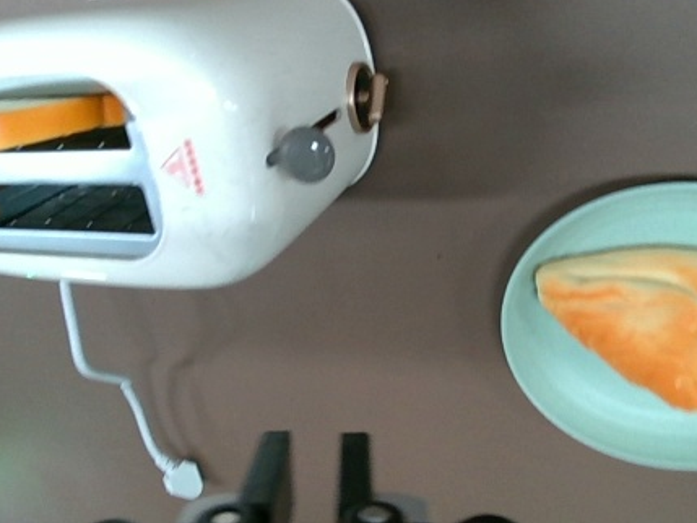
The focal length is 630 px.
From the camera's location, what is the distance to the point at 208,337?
0.533m

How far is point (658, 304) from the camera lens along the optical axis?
1.115 ft

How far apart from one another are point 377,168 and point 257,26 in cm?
15.4

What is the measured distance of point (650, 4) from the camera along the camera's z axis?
31.0cm

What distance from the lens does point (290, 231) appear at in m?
0.294

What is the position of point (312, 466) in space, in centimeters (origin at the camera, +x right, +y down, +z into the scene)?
(-3.2, 18.2, 56.2)

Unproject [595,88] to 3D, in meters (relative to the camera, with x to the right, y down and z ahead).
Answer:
(0.136, -0.095, 0.338)

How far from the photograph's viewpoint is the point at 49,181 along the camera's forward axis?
0.297 meters

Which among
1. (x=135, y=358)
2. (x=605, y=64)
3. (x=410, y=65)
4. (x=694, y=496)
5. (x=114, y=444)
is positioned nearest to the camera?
(x=605, y=64)

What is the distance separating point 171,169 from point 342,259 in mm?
203

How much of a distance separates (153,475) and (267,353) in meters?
0.242

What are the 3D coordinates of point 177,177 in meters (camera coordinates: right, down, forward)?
(-0.071, -0.035, 0.262)

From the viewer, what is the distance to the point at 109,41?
0.246m

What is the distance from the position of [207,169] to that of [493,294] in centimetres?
23.4

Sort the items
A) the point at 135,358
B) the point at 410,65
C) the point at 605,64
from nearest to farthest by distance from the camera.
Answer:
the point at 605,64 < the point at 410,65 < the point at 135,358

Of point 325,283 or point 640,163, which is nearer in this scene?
point 640,163

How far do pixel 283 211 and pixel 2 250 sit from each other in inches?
6.53

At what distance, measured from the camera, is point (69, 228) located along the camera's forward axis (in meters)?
0.317

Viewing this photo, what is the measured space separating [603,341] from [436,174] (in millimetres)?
141

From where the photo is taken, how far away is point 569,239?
37.7 cm

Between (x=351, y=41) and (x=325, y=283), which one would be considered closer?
(x=351, y=41)

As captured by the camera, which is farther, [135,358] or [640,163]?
[135,358]

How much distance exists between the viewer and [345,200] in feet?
1.399
